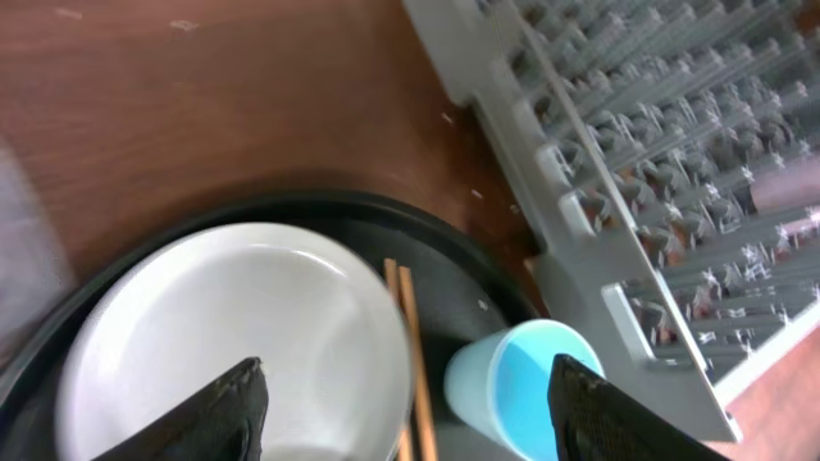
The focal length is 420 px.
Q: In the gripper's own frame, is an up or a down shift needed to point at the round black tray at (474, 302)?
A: down
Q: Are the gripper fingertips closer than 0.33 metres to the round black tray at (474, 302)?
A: yes
